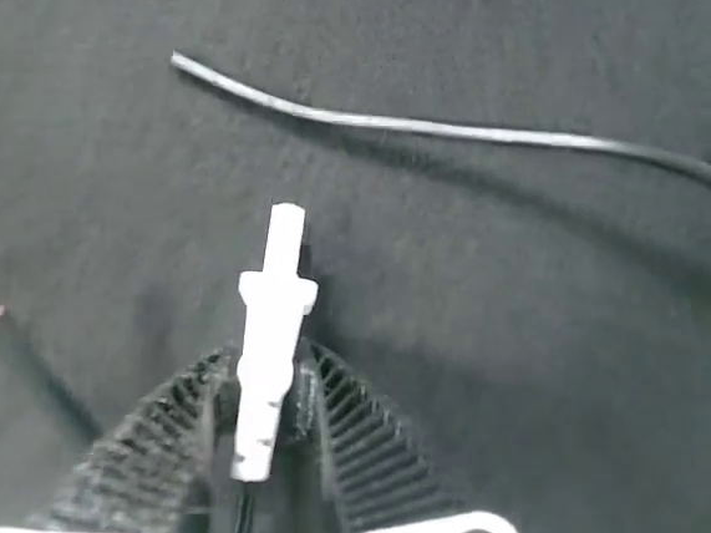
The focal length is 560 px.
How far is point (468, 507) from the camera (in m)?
0.084
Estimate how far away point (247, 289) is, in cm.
11.5
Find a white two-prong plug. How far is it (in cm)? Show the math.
Position in the image: (269, 323)
Endpoints: (271, 467), (281, 203)
Span in pixels = √((281 − 271)² + (467 − 203)²) = 264 px
Actual span ≈ 5.6 cm
Distance from the camera = focal length × actual span ÷ span in pixels = 560 × 5.6 ÷ 264 = 11.9 cm
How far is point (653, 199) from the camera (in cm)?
12.5
